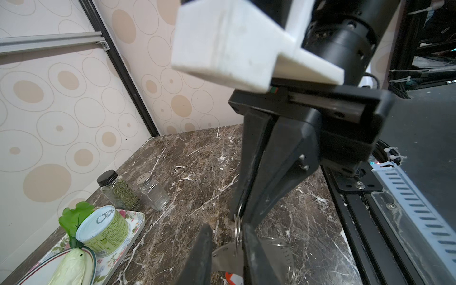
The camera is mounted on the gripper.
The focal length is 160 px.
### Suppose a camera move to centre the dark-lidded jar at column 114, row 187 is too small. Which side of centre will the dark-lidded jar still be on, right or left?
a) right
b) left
b

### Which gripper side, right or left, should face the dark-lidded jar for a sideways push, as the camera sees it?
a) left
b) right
a

